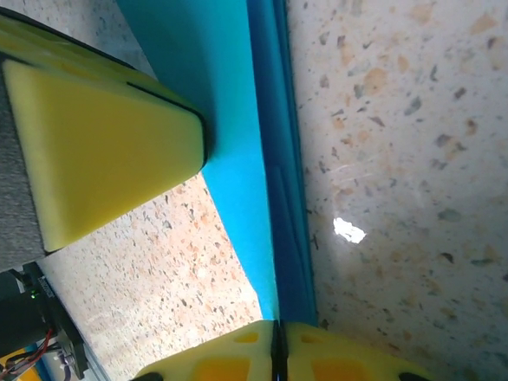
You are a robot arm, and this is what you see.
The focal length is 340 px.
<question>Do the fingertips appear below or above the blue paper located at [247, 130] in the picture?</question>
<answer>The fingertips appear below the blue paper located at [247, 130] in the picture.</answer>
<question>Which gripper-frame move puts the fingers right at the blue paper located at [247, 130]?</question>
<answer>It needs 0.008 metres left, 0.053 metres up and 0.014 metres forward.</answer>
